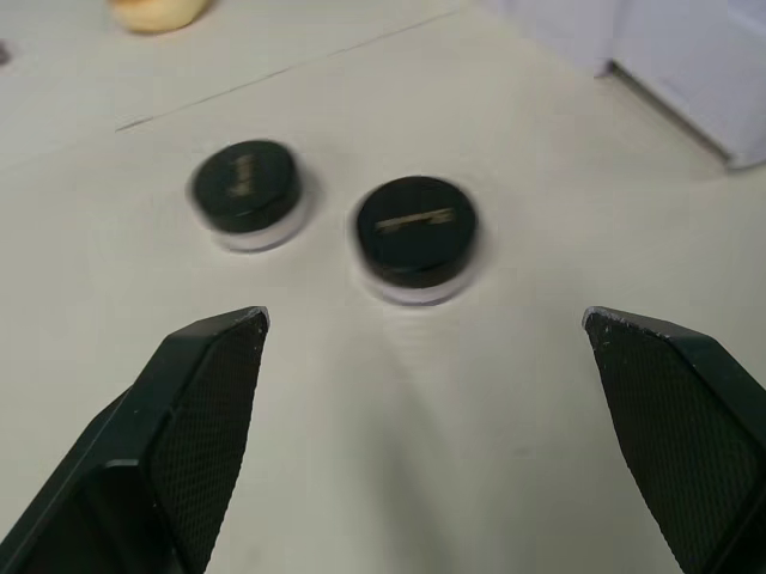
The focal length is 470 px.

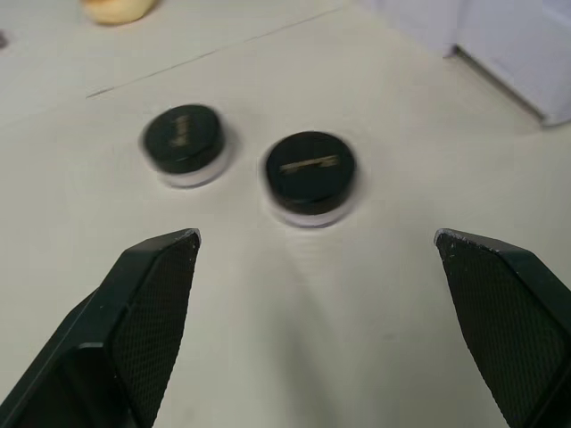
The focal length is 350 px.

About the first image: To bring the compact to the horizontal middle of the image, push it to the right.
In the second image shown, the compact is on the left.
